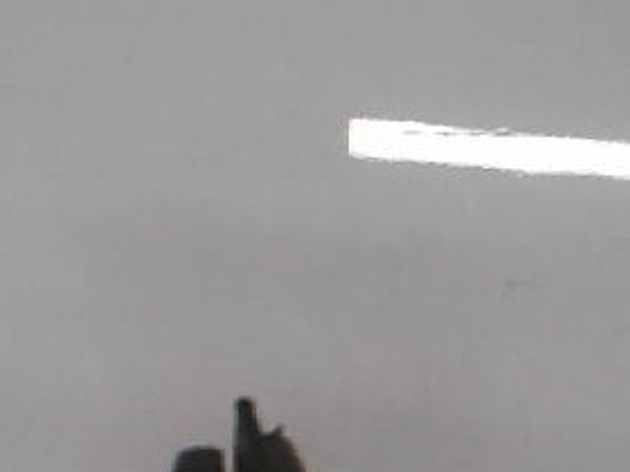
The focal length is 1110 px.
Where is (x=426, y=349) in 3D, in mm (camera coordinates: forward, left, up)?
(380, -37, -38)

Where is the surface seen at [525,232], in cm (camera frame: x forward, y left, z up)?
(37.7, -7.0, 0.1)

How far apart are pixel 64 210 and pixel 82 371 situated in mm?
59

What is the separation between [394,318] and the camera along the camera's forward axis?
1.251 ft

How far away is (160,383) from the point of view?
0.390 m

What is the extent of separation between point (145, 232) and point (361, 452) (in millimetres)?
107

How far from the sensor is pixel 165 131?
1.279ft

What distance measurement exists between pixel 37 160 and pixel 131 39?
56mm

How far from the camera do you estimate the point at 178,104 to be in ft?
1.277

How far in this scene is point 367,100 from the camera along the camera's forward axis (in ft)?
1.254

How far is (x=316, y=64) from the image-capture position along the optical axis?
384 millimetres

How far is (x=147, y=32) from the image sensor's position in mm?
390

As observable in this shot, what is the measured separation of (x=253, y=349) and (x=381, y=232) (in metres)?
0.060

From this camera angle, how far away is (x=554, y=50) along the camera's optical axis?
376 mm

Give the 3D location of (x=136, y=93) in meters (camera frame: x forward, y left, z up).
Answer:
(0.391, 0.064, 0.051)

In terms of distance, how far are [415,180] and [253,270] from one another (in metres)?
0.064

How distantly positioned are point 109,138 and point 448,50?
0.402 feet

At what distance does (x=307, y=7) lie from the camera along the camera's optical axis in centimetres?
38.5
